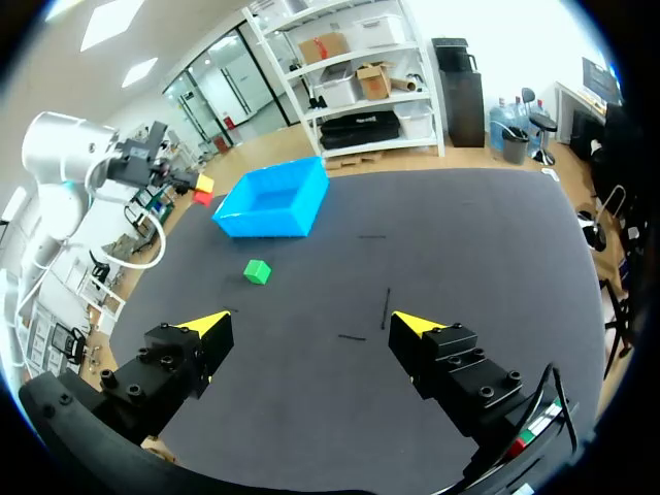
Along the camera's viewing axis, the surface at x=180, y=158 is 379.6 centimetres out.
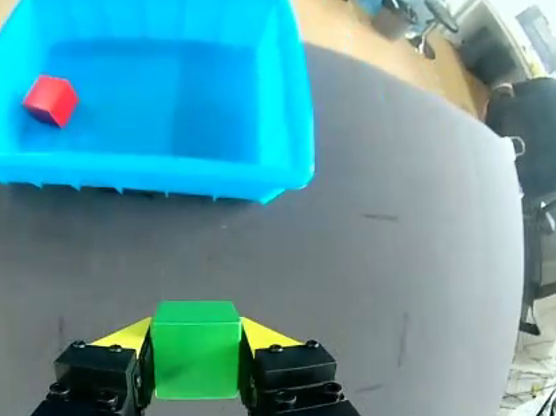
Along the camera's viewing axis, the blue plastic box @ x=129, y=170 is 12.4 centimetres out.
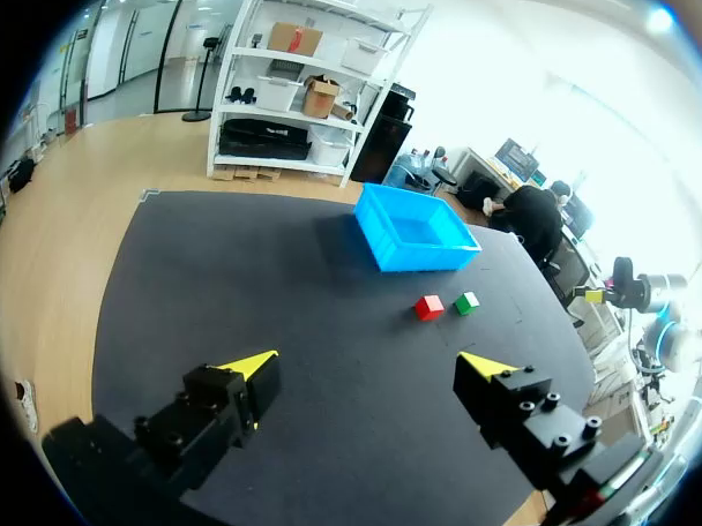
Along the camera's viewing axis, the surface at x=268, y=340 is 26.1 centimetres out.
